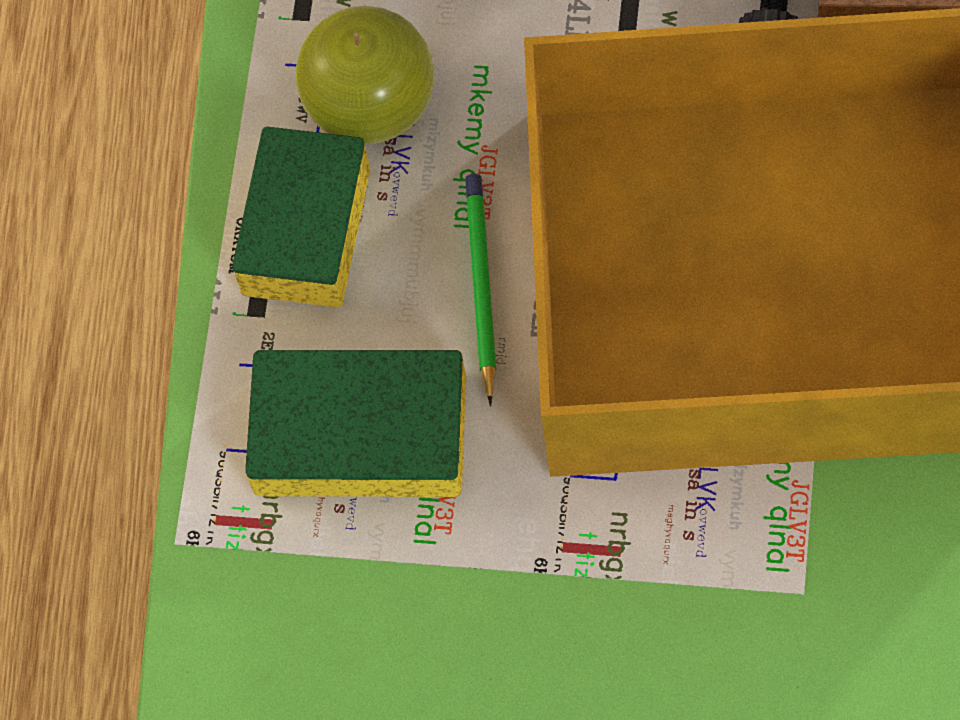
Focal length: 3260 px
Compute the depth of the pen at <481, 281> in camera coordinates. roughly 1.82 m
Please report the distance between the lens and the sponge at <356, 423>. roughly 1.76 m
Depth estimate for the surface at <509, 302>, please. roughly 1.82 m
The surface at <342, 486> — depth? roughly 1.76 m
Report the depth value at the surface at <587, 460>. roughly 1.76 m
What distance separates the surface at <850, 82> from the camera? roughly 1.84 m
